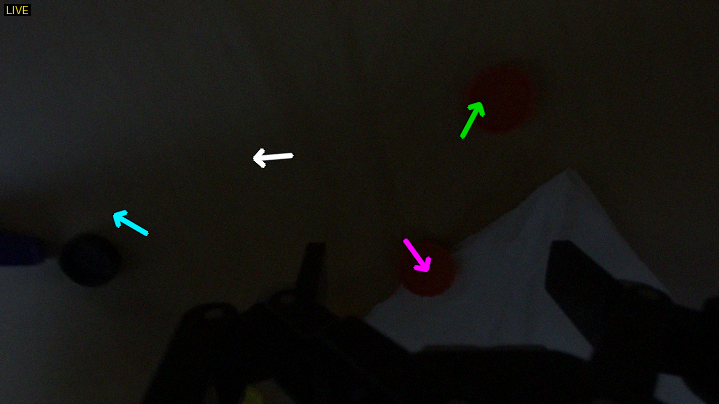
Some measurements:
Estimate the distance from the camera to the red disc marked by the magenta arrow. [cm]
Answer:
22.7
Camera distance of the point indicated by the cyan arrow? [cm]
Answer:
22.5
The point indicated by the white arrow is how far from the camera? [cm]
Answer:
21.2
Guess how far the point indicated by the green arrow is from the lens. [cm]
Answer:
19.5
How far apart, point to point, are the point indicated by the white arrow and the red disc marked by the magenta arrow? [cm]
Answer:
10.9
